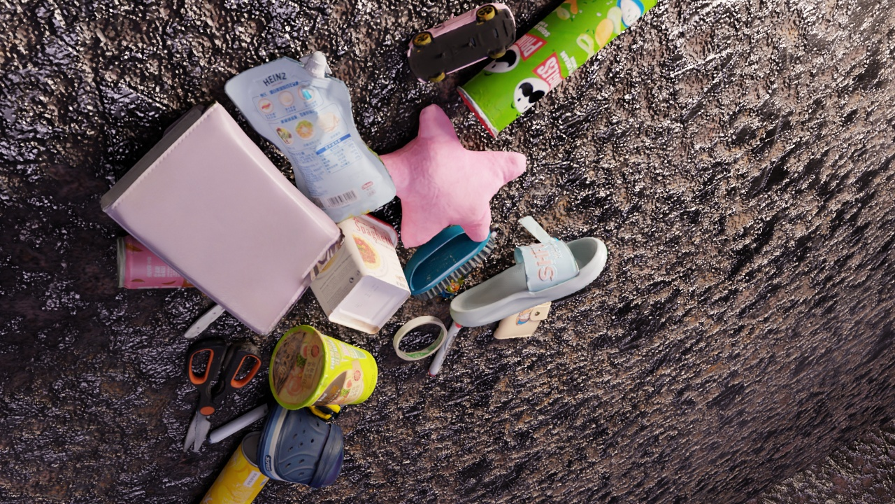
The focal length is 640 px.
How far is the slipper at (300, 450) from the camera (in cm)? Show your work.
Edge pixels: (258, 445), (343, 445)
Physical size across the view ≈ 12.8 cm
Size in the image = 343 - 258 = 85 px
Distance from the camera = focal length * physical size / size in the image = 640 * 12.8 / 85 = 96.4 cm
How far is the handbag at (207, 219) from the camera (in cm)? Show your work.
Edge pixels: (151, 148), (301, 296)
Physical size across the view ≈ 21.3 cm
Size in the image = sqrt((301 - 151)^2 + (296 - 148)^2) = 211 px
Distance from the camera = focal length * physical size / size in the image = 640 * 21.3 / 211 = 64.6 cm
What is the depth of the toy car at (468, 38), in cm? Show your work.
Edge pixels: (408, 64), (515, 20)
Physical size across the view ≈ 12.3 cm
Size in the image = sqrt((515 - 408)^2 + (64 - 20)^2) = 116 px
Distance from the camera = focal length * physical size / size in the image = 640 * 12.3 / 116 = 67.9 cm
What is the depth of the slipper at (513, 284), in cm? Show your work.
Edge pixels: (451, 317), (606, 251)
Physical size across the view ≈ 24.6 cm
Size in the image = sqrt((606 - 451)^2 + (317 - 251)^2) = 168 px
Distance from the camera = focal length * physical size / size in the image = 640 * 24.6 / 168 = 93.7 cm
